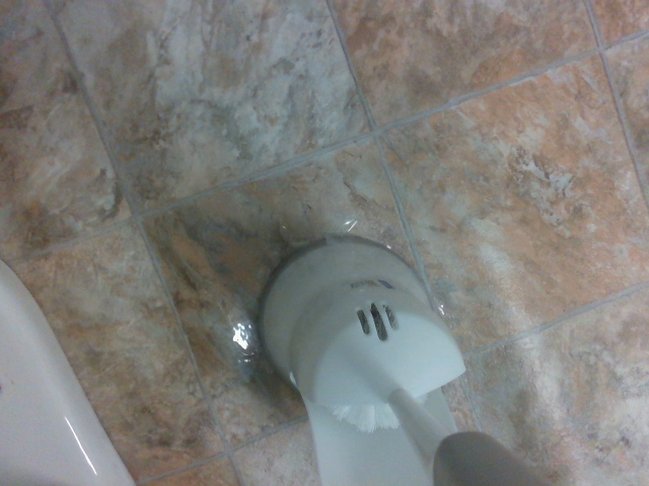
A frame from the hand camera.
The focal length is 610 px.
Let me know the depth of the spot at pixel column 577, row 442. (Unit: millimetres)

514 millimetres.

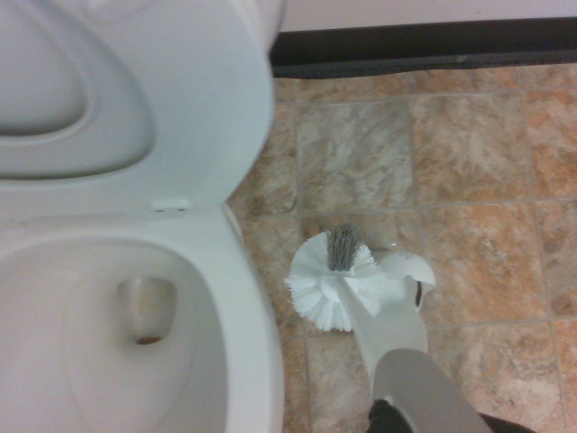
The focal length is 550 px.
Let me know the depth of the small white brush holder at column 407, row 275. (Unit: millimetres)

701 millimetres.

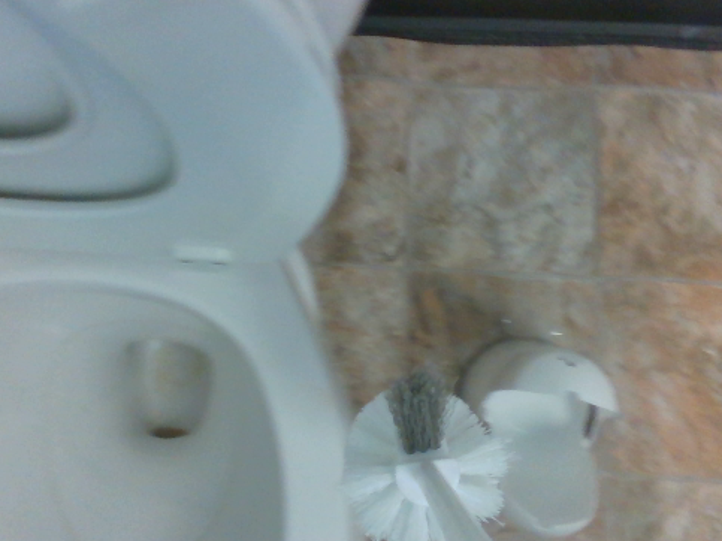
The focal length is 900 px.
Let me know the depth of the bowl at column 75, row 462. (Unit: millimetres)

748 millimetres.

